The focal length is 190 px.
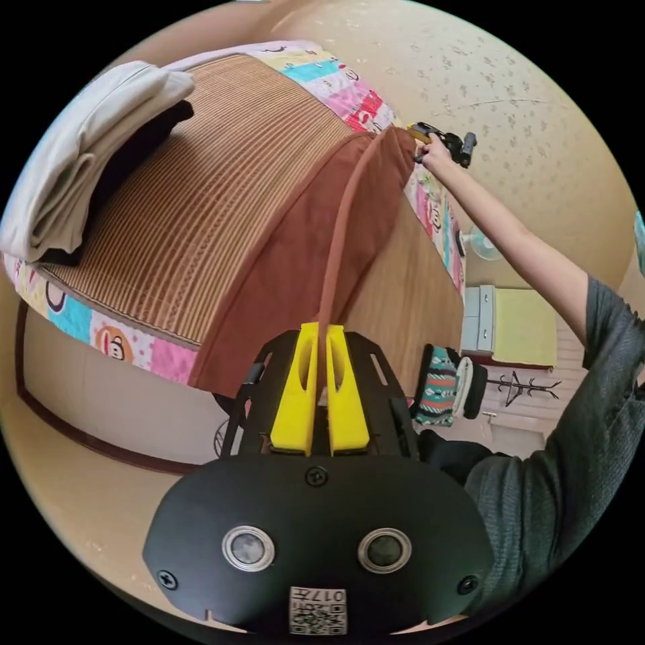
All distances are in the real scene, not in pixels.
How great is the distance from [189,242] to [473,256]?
3.334m

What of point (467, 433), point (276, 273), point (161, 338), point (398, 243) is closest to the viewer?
point (161, 338)

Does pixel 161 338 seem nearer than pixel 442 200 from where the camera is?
Yes

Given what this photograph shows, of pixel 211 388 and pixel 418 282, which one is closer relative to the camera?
pixel 211 388

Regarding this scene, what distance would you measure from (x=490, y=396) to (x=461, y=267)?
8.294 feet

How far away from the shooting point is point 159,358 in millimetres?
343

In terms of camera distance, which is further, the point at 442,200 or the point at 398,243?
the point at 442,200

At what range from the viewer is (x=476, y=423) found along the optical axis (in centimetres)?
257.7

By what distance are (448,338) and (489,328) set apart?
1880 mm

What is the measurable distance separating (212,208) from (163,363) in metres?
0.413

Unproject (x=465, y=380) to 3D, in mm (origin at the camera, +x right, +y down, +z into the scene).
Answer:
(1028, 379, 1142)

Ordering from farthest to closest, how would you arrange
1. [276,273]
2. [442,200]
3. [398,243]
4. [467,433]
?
[467,433] → [442,200] → [398,243] → [276,273]

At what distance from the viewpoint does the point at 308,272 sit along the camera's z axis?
55.7 cm

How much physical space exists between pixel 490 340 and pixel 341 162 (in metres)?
3.252

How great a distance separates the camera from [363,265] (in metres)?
0.731

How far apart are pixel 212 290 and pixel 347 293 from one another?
45.1 centimetres

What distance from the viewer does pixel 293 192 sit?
0.517 m

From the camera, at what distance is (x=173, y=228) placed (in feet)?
1.089

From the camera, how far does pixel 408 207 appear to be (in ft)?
3.321

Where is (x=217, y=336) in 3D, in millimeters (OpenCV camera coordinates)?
(-270, 17, 420)

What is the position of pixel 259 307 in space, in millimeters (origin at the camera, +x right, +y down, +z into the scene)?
(-180, -58, 478)

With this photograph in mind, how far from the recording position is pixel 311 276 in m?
0.564

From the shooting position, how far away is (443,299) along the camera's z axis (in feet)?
4.481
